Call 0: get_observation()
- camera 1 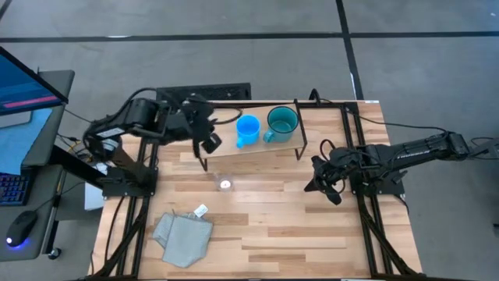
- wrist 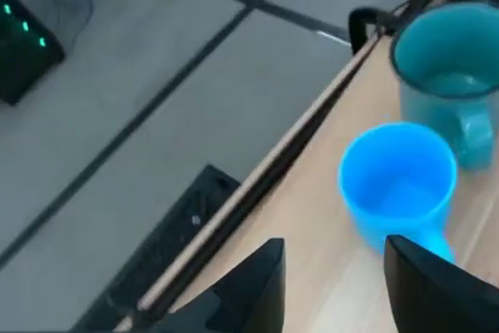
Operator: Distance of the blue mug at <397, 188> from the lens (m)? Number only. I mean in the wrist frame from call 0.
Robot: 0.385
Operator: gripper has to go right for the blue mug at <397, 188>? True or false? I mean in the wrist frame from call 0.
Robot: true
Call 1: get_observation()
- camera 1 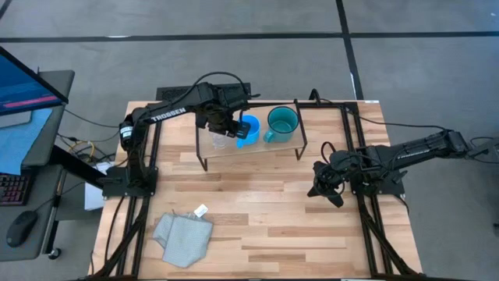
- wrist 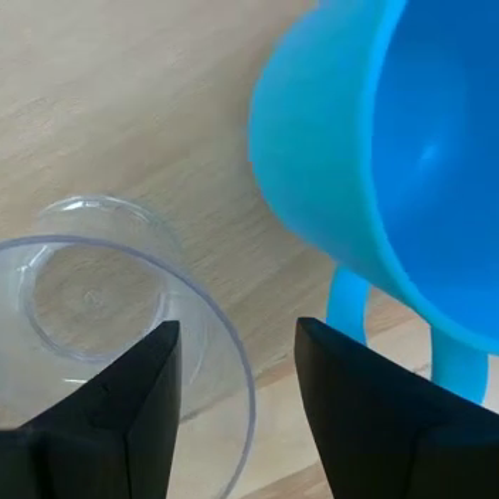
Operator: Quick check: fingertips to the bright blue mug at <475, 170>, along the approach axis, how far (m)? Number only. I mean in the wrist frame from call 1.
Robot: 0.053
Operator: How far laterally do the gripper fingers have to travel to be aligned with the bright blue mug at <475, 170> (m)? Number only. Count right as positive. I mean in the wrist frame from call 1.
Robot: +0.081
